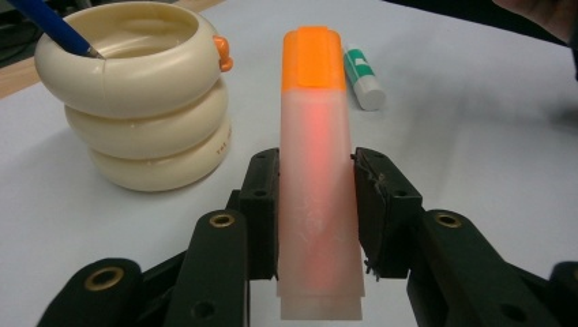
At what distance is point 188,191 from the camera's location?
21.5cm

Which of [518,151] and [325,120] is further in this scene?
[518,151]

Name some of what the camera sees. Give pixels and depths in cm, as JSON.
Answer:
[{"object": "holder", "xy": [146, 116], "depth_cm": 16.4}, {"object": "highlighter", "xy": [316, 169], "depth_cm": 8.6}]

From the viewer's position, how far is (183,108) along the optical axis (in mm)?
173

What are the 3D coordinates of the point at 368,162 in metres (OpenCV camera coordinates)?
(0.023, 0.000, 0.087)

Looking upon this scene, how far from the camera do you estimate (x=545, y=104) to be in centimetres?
33.0

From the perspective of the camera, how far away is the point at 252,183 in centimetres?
8.0

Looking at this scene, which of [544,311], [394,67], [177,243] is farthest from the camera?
[394,67]

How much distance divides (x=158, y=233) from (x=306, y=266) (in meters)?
0.143

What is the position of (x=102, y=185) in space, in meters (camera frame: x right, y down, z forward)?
(-0.135, 0.016, 0.214)

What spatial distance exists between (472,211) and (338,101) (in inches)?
7.18

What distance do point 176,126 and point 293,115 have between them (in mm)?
106

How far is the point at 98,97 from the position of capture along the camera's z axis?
148 millimetres

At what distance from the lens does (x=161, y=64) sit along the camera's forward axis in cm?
15.0

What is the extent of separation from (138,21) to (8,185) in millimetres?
149

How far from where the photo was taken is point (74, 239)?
0.606 feet

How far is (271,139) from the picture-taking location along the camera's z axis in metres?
0.259

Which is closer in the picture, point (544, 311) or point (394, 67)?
point (544, 311)
